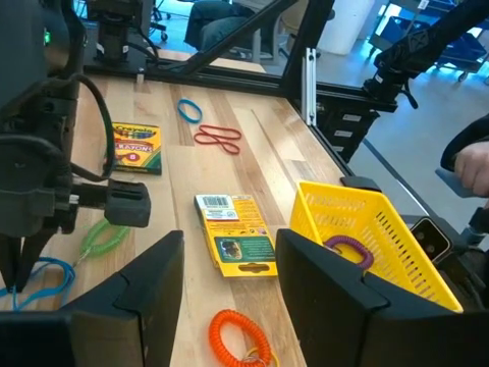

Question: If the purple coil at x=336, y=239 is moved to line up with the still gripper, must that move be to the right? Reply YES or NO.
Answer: NO

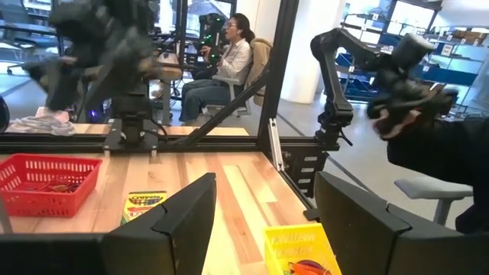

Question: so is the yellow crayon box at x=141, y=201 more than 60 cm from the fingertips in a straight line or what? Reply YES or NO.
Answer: NO

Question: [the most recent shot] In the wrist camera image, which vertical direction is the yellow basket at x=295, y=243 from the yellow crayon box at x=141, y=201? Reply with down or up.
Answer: down

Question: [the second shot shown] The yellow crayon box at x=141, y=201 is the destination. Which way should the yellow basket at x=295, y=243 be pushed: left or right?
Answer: left

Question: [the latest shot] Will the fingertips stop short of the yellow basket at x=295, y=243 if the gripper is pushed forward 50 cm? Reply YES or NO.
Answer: NO

